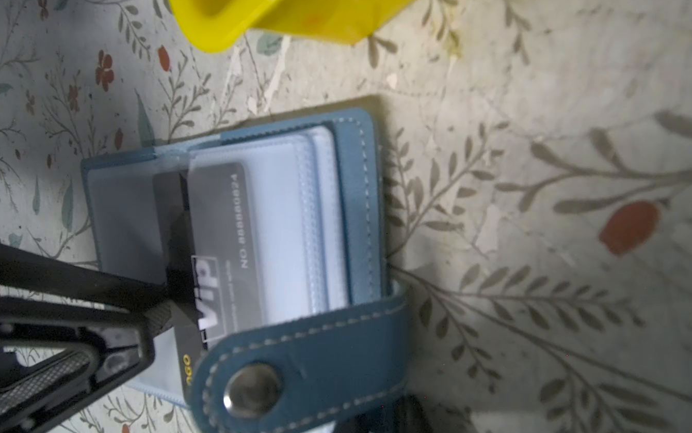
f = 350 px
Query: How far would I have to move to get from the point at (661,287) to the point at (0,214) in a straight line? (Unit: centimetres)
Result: Around 38.4 cm.
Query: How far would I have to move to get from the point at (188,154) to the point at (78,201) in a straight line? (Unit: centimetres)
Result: Around 11.6 cm.
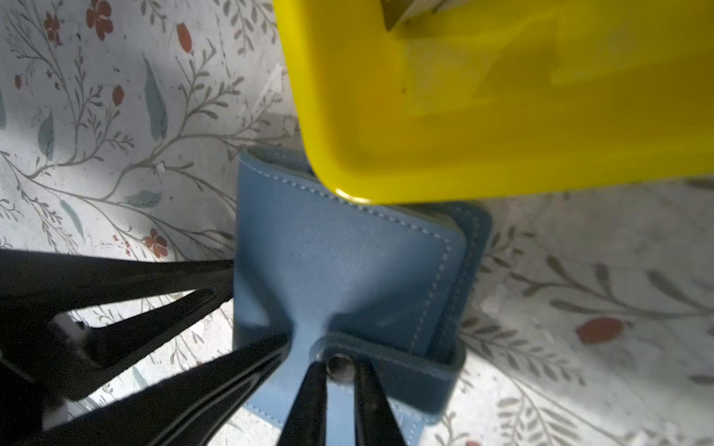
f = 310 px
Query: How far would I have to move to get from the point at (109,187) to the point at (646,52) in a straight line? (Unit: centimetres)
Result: Around 20.7 cm.
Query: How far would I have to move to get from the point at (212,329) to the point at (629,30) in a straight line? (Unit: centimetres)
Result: Around 18.2 cm.
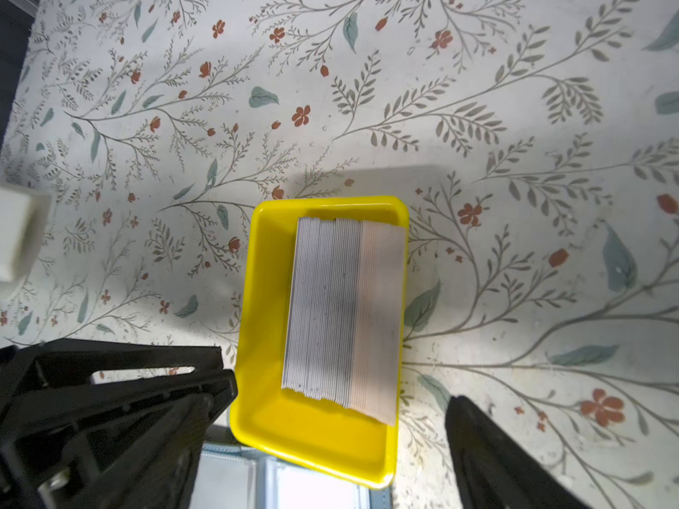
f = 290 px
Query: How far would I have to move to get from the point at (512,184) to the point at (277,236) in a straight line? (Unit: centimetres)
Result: Around 14.2 cm.
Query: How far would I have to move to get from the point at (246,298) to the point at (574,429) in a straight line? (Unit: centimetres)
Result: Around 18.1 cm.
